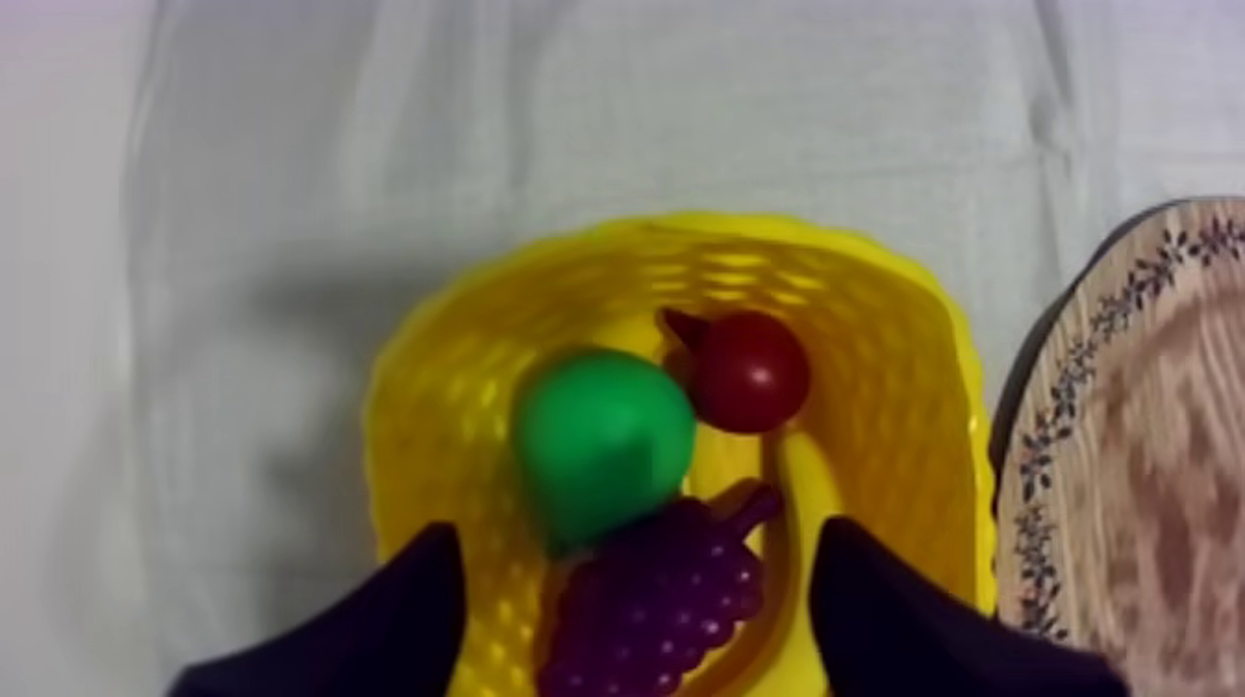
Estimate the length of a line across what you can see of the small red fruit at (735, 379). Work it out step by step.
Physical size ~ 4.8 cm
Edge pixels: (734, 432), (737, 312)
Size in the image = sqrt((737 - 734)**2 + (432 - 312)**2) = 120 px
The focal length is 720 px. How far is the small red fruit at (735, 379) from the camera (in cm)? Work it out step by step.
Depth = focal length * physical size / size in the image = 720 * 4.8 / 120 = 28.8 cm
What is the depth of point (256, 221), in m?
0.358
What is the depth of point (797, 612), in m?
0.292
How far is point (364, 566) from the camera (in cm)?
34.3
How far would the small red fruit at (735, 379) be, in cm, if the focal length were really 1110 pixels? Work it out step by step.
Depth = focal length * physical size / size in the image = 1110 * 4.8 / 120 = 44.4 cm
